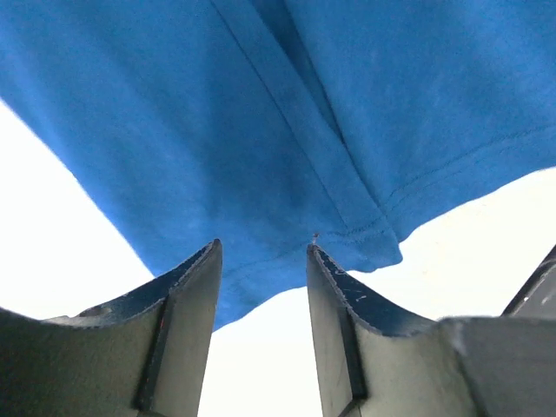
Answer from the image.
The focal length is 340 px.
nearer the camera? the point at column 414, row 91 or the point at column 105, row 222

the point at column 414, row 91

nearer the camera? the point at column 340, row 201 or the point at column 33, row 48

the point at column 33, row 48

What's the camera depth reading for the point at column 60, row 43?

12.4 cm

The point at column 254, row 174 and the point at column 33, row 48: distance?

9.6 cm

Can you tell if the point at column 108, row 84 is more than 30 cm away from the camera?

no

